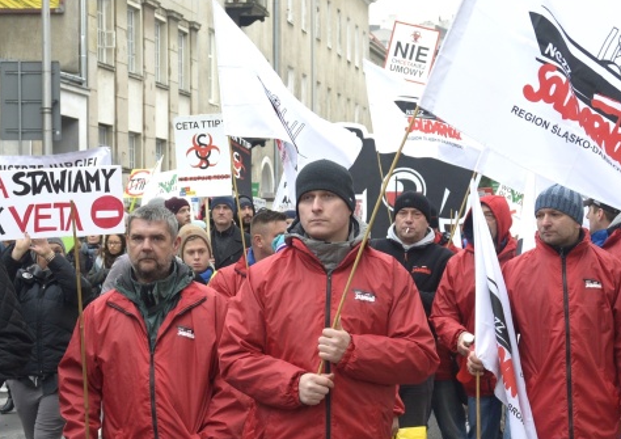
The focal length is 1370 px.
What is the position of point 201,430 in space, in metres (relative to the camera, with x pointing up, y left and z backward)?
(-0.81, 0.42, -5.24)

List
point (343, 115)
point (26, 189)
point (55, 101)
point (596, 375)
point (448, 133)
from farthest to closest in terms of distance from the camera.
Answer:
1. point (343, 115)
2. point (55, 101)
3. point (448, 133)
4. point (26, 189)
5. point (596, 375)

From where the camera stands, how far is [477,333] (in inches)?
227

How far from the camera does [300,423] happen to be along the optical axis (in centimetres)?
484

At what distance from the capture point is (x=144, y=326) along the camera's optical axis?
5272 millimetres

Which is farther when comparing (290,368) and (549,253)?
(549,253)

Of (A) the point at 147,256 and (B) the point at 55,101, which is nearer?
(A) the point at 147,256

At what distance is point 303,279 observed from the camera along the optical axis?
16.3 feet

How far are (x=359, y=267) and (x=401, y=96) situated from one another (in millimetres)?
8003

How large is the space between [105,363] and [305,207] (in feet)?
3.33

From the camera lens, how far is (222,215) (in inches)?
544

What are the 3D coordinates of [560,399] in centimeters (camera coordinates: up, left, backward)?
(-78, -109, -594)

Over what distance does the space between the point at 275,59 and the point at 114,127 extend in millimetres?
17019

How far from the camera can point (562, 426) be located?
592 cm

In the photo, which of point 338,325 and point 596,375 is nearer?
point 338,325

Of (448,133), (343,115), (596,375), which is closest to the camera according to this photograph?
(596,375)

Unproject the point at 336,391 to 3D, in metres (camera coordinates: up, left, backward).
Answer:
(-0.61, -0.09, -4.85)

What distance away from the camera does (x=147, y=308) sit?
535cm

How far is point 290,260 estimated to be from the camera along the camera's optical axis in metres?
5.05

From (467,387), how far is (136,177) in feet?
51.5

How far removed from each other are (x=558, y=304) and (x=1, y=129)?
15629 mm

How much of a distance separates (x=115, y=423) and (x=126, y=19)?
103 ft

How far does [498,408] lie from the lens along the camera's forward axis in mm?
8234
